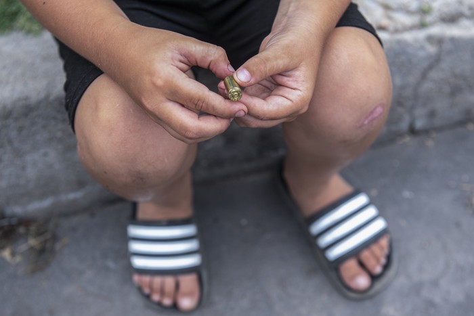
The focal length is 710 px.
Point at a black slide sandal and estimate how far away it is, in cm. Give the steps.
Location: (344, 237)
Opposite edges: (282, 164), (386, 285)
Size in pixels = √((386 - 282)² + (285 - 164)²) = 160 px
True size ≈ 18.5 cm
Depth = focal length × true size / size in pixels = 710 × 18.5 / 160 = 82.1 cm
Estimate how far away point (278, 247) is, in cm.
84.9
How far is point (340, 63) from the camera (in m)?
0.66
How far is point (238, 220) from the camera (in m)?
0.88
